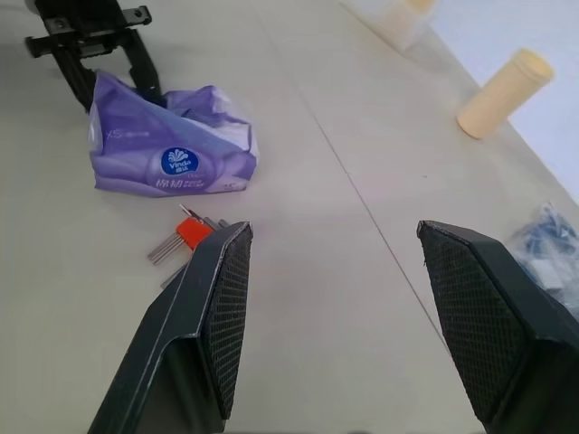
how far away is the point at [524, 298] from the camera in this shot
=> About 0.062 meters
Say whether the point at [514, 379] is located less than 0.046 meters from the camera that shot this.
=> No
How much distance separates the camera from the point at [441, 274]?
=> About 0.089 meters
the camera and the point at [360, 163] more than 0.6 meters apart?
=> No
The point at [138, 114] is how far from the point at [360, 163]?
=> About 0.250 meters
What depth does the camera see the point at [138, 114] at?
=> About 0.246 meters
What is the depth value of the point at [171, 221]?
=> About 0.278 meters
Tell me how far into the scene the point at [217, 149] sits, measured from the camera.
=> About 0.266 meters
